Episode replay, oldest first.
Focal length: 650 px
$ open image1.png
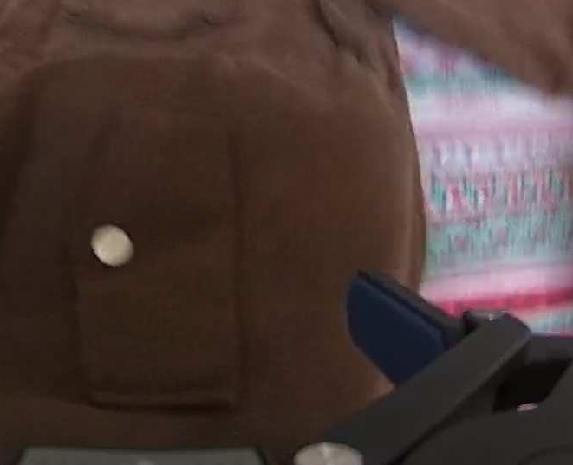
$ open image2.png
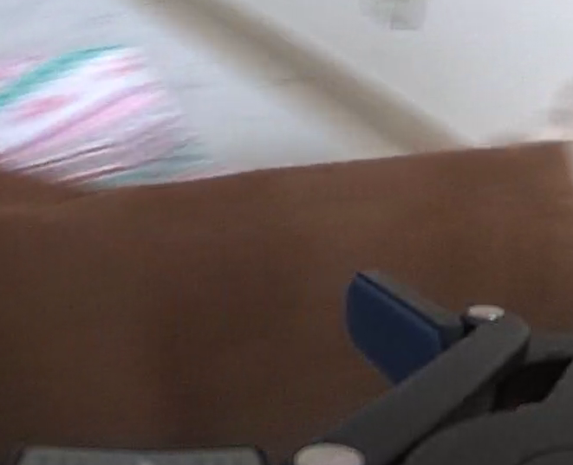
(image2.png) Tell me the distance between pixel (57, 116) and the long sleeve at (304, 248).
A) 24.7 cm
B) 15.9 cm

A)

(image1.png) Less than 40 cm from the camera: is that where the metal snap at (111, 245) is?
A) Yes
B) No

A)

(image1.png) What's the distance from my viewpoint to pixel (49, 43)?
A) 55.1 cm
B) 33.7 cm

B)

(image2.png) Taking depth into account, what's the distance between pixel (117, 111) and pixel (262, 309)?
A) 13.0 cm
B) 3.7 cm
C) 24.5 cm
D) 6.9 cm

C)

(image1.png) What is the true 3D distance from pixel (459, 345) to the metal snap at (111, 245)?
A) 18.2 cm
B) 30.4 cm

A)

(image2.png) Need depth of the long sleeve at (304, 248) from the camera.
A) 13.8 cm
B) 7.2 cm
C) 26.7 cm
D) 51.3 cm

C)

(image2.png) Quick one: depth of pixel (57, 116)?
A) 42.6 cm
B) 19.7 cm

A)

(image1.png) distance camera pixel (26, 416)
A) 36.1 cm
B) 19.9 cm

B)

